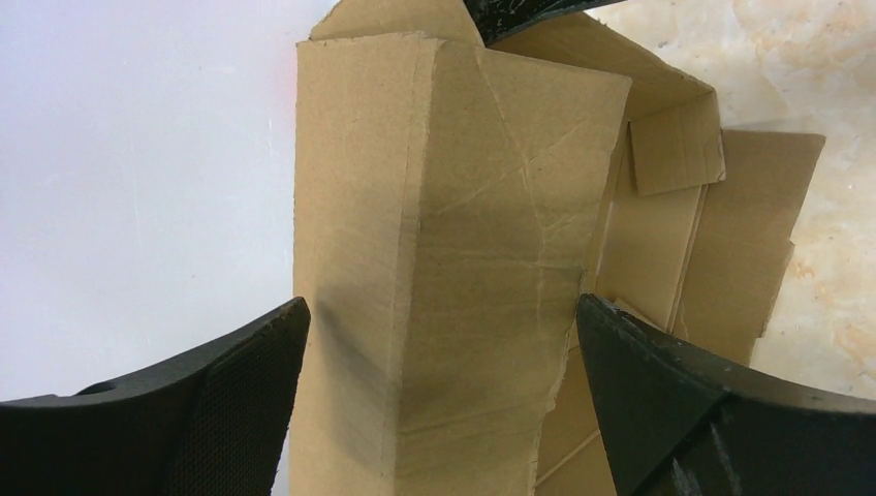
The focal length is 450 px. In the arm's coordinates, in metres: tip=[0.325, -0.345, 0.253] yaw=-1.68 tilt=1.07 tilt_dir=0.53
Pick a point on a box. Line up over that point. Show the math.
Box: at (455, 258)
Where the gripper would land: (445, 306)
Gap right in the picture ≈ 0.022 m
Gap up in the picture ≈ 0.020 m
Picture right, in the arm's axes = (cos(yaw), sin(yaw)) = (cos(-1.68), sin(-1.68)) = (-0.109, -0.994)
Picture up, in the arm's axes = (-sin(yaw), cos(yaw)) = (0.994, -0.109)
Move = gap right * picture right + gap up * picture up = 0.022 * (-0.109, -0.994) + 0.020 * (0.994, -0.109) = (0.017, -0.024) m
Target = tip + move = (0.325, -0.345) + (0.017, -0.024) = (0.342, -0.369) m
Distance to move = sqrt(0.017^2 + (-0.024)^2) = 0.029 m
Already lined up (within 0.02 m)? 0.029 >= 0.02, so no
